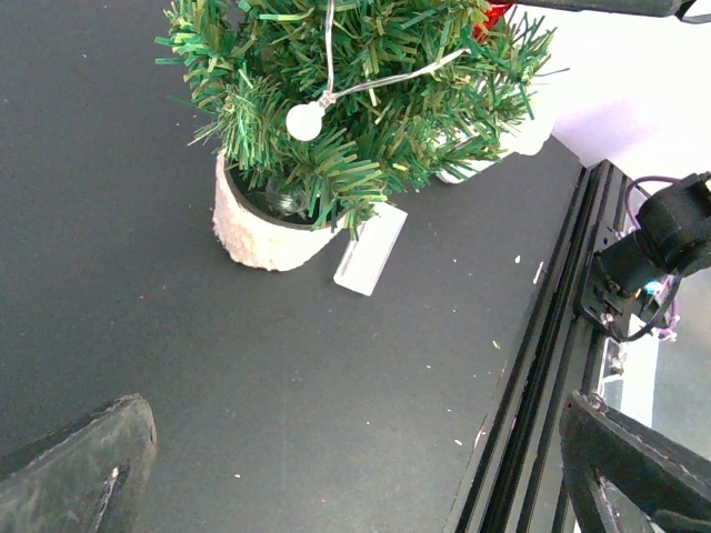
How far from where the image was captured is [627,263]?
1.664 ft

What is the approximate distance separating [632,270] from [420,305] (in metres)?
0.29

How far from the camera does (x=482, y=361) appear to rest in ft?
1.30

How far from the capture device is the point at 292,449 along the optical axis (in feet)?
0.93

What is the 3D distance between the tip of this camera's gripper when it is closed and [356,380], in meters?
0.24

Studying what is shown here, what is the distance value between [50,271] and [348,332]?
20.8cm

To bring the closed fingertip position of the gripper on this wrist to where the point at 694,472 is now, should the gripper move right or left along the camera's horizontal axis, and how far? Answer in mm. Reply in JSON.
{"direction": "right", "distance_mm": 50}

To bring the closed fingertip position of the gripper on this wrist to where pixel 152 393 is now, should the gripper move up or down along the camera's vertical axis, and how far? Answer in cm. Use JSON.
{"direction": "down", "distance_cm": 4.3}

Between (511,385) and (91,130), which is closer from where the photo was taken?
(91,130)

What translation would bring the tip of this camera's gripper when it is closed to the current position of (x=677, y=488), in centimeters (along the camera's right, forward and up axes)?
(4.5, -3.4, 0.2)

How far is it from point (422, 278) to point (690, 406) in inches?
14.14

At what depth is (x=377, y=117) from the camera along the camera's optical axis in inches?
8.86

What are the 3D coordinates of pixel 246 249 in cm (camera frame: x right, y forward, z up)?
(-8.0, 31.8, 1.5)

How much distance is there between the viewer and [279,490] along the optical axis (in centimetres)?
26.8

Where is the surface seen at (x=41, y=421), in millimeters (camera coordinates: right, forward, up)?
(-171, 235, -82)

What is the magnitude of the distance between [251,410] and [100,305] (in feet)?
0.39

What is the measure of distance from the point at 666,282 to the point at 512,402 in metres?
0.35

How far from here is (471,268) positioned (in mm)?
455

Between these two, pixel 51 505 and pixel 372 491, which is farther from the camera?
pixel 372 491

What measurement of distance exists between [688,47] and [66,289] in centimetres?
82.2

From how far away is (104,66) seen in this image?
38.4 cm

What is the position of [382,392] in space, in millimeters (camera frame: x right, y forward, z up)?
(20, 334, -94)

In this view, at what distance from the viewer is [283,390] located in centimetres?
30.2

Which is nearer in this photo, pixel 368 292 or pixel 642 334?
pixel 368 292

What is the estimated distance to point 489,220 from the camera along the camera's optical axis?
0.51m

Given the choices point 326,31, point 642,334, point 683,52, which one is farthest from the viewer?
point 683,52

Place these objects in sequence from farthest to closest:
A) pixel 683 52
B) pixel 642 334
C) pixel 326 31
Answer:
pixel 683 52, pixel 642 334, pixel 326 31
